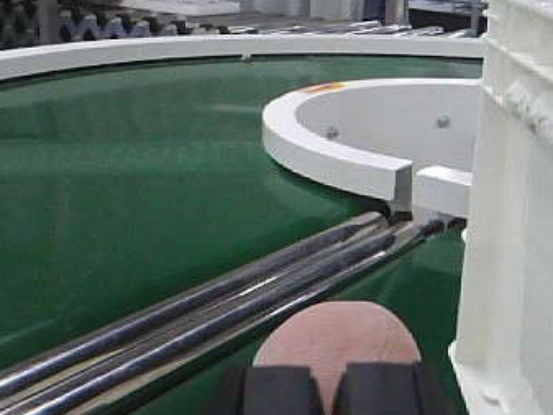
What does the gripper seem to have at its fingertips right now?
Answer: A rounded, pinkish object is right at the dark fingertips and appears to be held by them.
From the camera, how far is the steel rods at (150,340), in inches?
Answer: 20.7 inches
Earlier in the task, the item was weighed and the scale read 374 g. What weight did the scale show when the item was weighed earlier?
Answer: 374 g
Please compare the surface at (158,210) and the surface at (182,99) and say which is nearer to the camera.
Answer: The surface at (158,210)
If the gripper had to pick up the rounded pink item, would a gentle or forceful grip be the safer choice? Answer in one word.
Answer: Gentle
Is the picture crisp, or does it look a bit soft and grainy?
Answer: It looks a bit soft and grainy, though the main shapes are still clear.
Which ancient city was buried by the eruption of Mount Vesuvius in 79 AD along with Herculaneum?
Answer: Pompeii was buried along with Herculaneum in that eruption.
